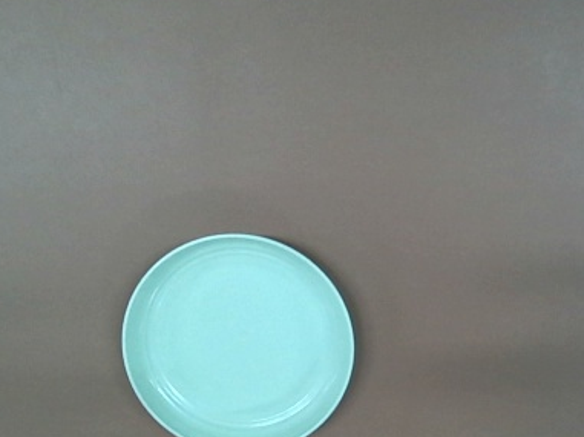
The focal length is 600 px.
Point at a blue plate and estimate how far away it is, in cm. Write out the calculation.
Pixel: (238, 330)
Opposite edges: (123, 345), (353, 345)
Apparent size = 353 - 123 = 230 px
Real size: about 19.8 cm
Distance from the camera = focal length * real size / apparent size = 600 * 19.8 / 230 = 51.7 cm
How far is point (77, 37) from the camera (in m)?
0.48
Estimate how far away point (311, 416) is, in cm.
52.8
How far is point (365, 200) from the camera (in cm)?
50.0
